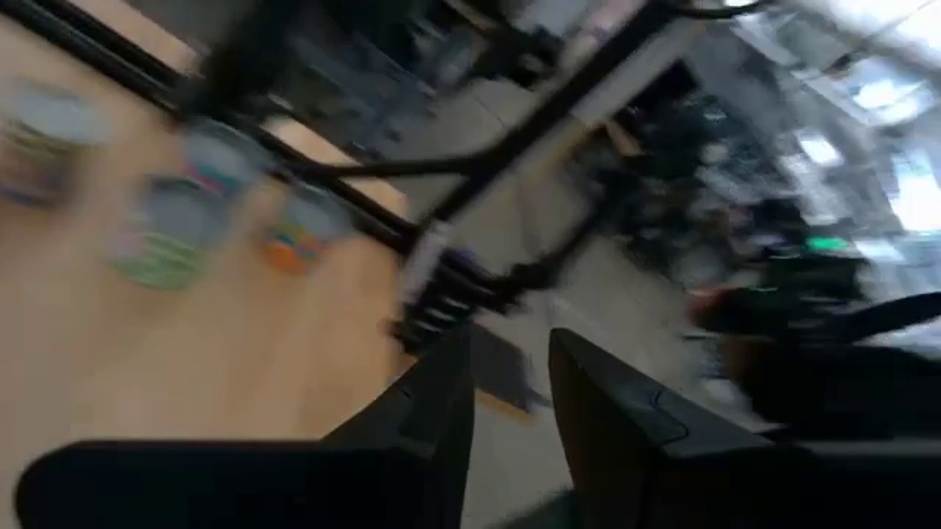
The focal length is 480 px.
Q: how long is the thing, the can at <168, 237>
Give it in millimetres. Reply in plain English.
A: Around 81 mm, longest side.
